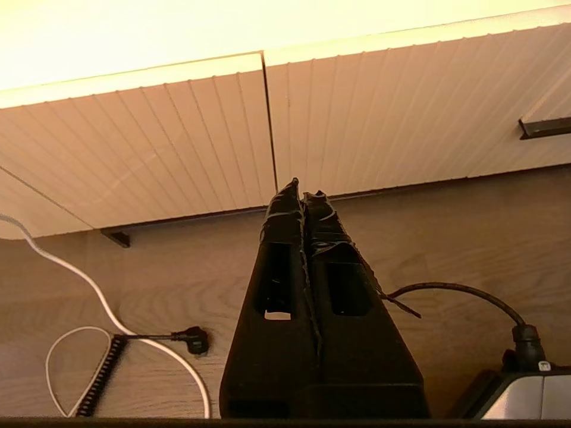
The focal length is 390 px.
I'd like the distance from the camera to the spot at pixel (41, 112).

About 36.2 cm.

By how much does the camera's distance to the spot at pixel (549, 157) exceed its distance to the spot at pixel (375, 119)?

About 17.3 cm.

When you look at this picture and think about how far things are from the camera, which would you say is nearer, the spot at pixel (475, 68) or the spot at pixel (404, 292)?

The spot at pixel (475, 68).

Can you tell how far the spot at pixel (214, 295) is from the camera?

About 80.4 cm.

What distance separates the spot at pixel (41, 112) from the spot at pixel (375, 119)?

About 35.9 cm.

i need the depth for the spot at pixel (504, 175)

About 81.0 cm.

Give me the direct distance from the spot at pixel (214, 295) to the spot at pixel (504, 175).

About 64.4 cm.

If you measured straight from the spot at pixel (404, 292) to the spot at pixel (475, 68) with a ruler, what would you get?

About 43.8 cm.

